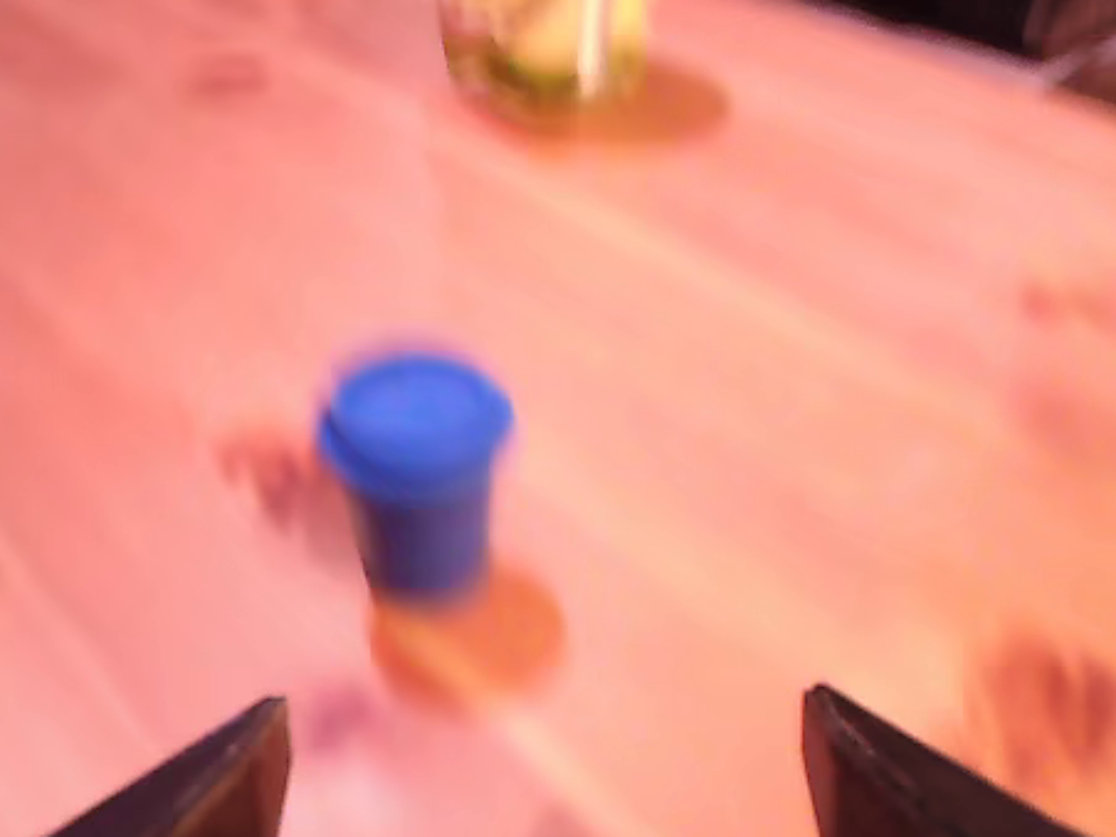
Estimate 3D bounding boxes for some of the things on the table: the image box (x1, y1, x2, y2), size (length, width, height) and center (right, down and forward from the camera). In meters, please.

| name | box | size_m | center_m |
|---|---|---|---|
| blue plastic cup | [319, 353, 514, 598] | [0.031, 0.030, 0.041] | [-0.025, 0.015, 0.207] |

